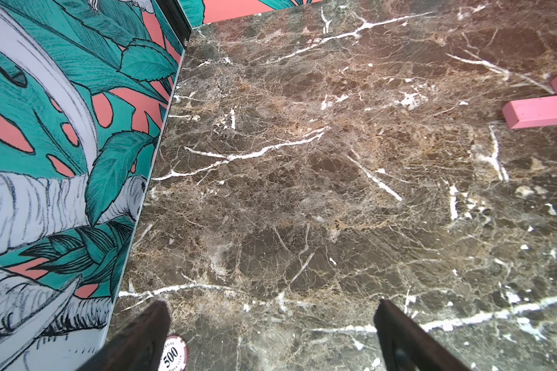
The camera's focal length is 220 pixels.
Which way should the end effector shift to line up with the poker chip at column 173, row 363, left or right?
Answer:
Left
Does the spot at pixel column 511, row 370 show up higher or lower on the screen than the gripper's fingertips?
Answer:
Lower
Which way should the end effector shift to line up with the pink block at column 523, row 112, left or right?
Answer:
Right
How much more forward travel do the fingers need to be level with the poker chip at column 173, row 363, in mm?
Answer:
Approximately 76 millimeters
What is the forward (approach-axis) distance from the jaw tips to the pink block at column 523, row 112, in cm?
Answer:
Approximately 20.2 centimeters
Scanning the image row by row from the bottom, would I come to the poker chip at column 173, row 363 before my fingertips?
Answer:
Yes
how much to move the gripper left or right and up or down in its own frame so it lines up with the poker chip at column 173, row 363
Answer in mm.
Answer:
112 millimeters to the left / 194 millimeters down
